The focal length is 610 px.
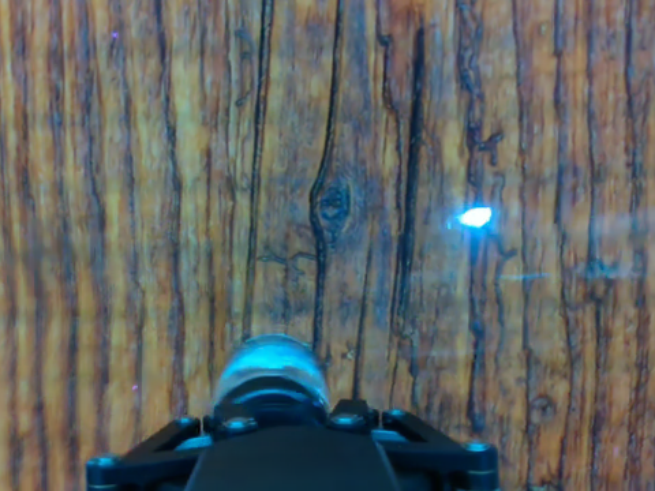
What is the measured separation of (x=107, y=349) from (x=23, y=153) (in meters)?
0.131

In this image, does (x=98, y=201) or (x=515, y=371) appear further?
(x=515, y=371)

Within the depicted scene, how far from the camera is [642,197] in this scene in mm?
397

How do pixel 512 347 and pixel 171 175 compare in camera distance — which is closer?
pixel 171 175

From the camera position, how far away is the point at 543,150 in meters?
0.390

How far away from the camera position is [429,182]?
0.386 m

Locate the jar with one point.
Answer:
[272, 368]

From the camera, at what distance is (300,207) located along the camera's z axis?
384 mm

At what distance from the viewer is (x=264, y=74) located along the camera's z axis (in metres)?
0.373

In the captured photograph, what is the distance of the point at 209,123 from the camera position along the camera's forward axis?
1.227 ft

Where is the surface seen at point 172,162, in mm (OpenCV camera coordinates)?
(-95, -51, 375)

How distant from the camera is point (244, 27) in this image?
369 mm

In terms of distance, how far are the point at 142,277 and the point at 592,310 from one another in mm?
287

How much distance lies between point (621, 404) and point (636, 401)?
0.033 feet

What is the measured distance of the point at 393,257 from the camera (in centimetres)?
39.1

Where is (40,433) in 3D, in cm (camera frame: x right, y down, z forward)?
(-18.5, 12.1, 38.8)

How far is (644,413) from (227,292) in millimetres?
284
